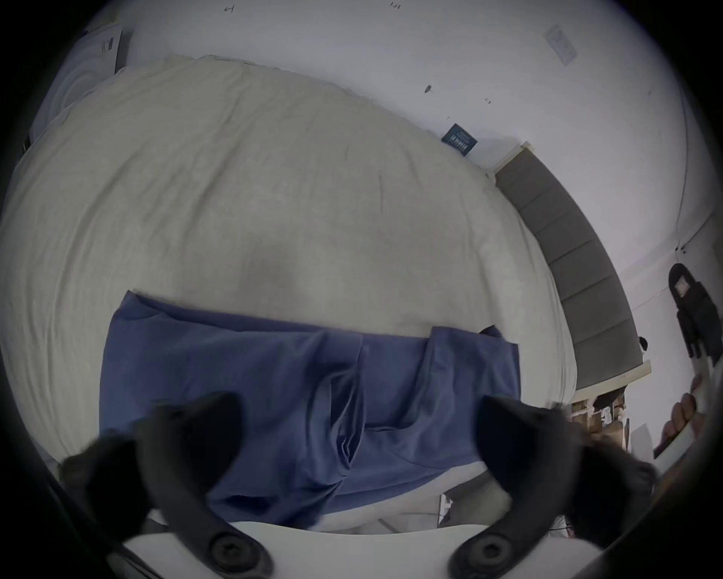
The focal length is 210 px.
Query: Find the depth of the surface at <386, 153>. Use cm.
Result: 38.5 cm
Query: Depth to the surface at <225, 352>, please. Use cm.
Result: 12.9 cm
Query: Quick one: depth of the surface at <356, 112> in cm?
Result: 45.1 cm
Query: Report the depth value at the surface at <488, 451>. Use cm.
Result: 6.1 cm
